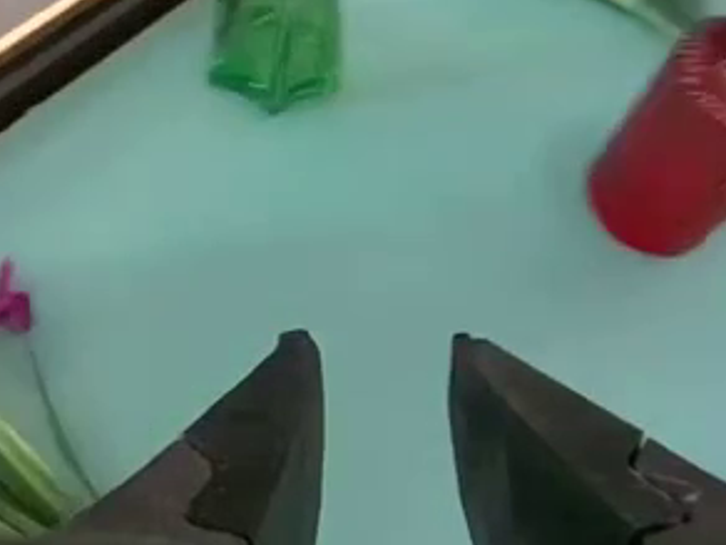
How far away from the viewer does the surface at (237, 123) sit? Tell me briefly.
Maybe 35.2 cm.
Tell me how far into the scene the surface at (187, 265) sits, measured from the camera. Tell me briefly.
About 31.6 cm from the camera.
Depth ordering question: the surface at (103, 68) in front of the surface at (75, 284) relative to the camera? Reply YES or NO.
NO
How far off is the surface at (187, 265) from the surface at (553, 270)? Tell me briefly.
Approximately 15.2 cm.
